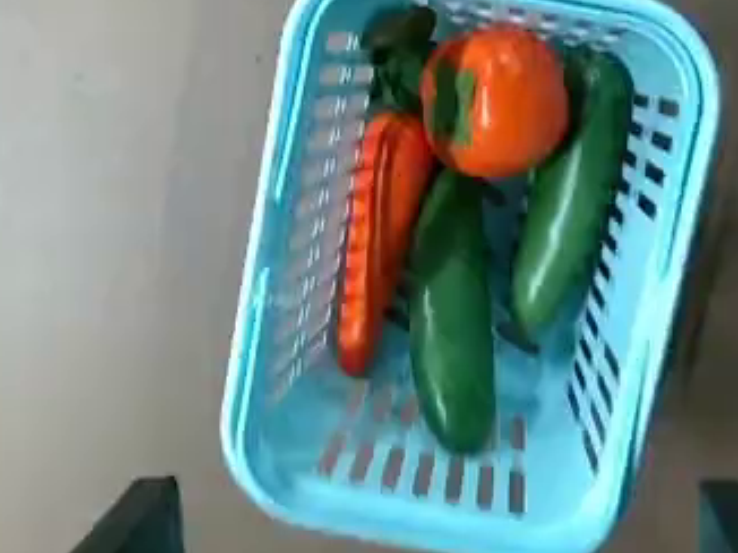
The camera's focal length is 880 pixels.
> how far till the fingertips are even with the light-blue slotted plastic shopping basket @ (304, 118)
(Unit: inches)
10.2 inches ahead.
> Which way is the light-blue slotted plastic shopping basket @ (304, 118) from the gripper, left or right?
Left, as far as I can tell.
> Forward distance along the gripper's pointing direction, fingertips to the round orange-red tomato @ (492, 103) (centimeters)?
That'd be 31.2 centimeters.
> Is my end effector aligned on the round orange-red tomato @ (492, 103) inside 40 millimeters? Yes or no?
No.
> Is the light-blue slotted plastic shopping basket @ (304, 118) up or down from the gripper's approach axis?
The gripper should go up.
